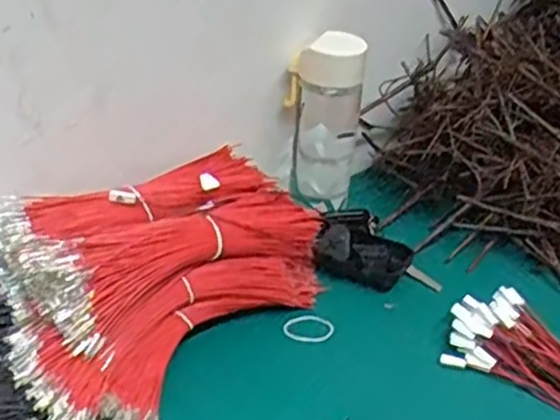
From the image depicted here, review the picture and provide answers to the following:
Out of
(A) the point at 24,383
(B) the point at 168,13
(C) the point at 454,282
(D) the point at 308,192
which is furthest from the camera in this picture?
(B) the point at 168,13

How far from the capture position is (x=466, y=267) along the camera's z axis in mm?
674

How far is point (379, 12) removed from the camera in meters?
0.804

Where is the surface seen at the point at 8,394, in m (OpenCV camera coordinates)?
(-0.175, 0.119, 0.469)

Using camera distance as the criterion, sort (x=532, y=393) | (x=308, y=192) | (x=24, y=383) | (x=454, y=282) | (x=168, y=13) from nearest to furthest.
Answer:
(x=24, y=383)
(x=532, y=393)
(x=454, y=282)
(x=308, y=192)
(x=168, y=13)

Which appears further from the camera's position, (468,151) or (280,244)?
(468,151)

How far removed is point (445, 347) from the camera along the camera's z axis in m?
0.582

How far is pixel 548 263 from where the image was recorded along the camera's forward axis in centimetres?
67.1

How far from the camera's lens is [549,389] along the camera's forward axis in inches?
21.59

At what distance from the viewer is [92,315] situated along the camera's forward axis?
48.8cm

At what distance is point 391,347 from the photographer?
597 millimetres

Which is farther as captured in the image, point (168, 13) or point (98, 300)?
point (168, 13)

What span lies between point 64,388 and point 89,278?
7.3cm

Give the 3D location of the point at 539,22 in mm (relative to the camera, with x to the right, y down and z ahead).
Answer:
(268, -194, 739)

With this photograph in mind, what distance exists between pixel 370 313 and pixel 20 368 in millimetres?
288

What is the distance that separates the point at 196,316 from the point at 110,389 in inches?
3.75

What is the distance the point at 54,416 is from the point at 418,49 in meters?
0.539

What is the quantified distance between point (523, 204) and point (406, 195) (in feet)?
0.434

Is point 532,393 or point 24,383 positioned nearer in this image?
point 24,383

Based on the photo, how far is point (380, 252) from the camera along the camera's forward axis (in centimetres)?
66.5

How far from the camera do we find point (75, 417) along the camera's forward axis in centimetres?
46.8

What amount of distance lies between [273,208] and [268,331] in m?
0.102

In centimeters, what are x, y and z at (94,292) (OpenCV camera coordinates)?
(-12.5, 5.6, 49.1)
